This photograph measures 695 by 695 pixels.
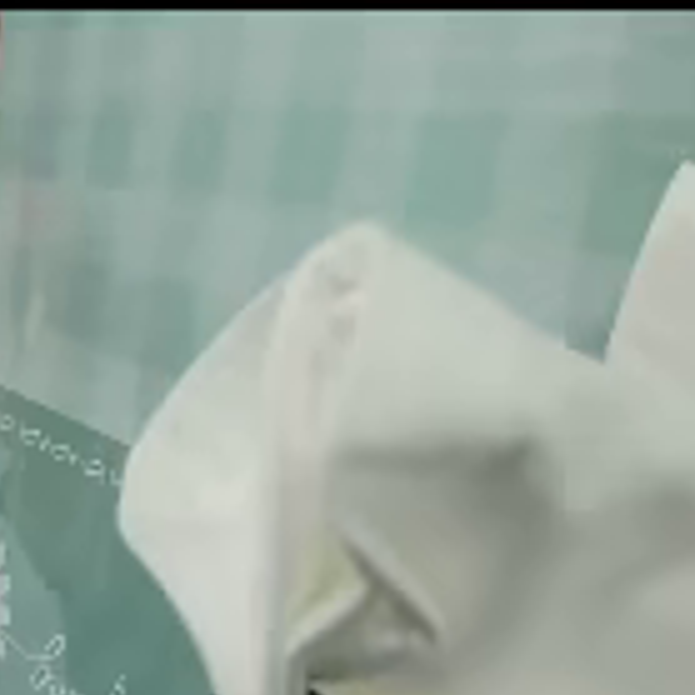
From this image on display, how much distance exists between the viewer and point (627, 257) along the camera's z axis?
1.228 ft

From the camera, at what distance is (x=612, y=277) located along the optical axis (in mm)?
378

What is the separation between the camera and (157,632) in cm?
55.2

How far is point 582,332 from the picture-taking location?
385 millimetres
